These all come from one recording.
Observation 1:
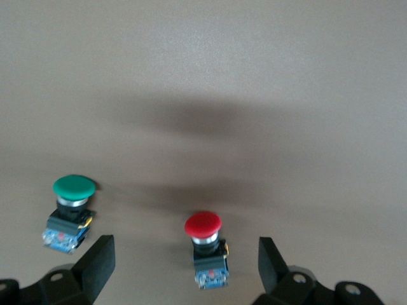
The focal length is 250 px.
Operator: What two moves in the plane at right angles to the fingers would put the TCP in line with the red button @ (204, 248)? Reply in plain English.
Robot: The in-plane displacement between the gripper axis and the red button @ (204, 248) amounts to 1.2 centimetres to the right and 4.8 centimetres down.
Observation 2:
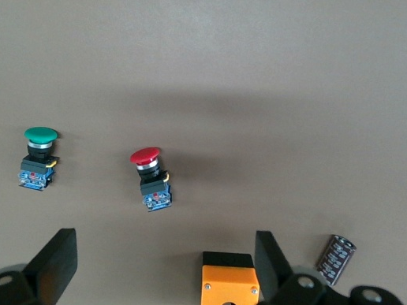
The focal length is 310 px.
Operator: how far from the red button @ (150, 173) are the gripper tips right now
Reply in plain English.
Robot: The red button @ (150, 173) lies roughly 22.5 centimetres from the fingertips.
